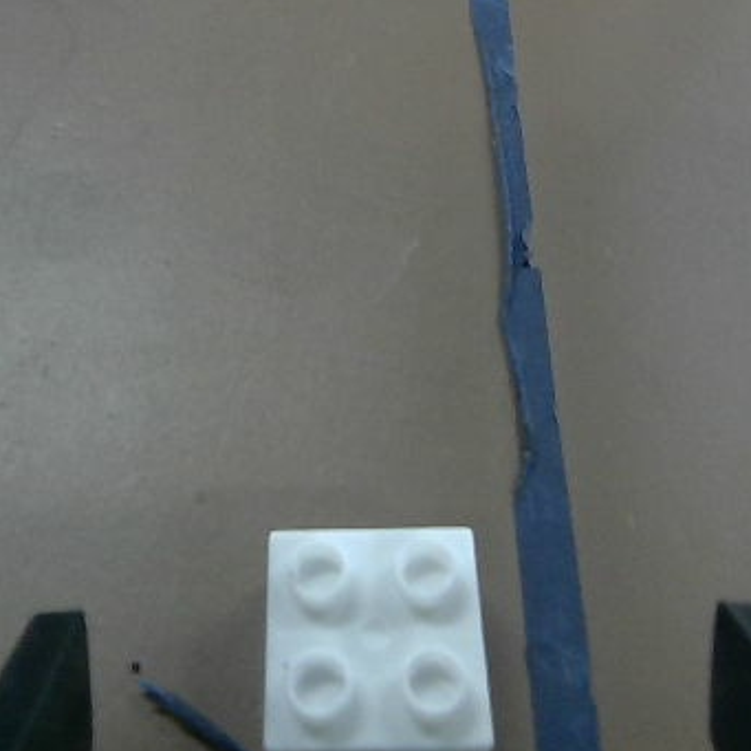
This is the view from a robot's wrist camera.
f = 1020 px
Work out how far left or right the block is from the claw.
Left by 0.4 cm.
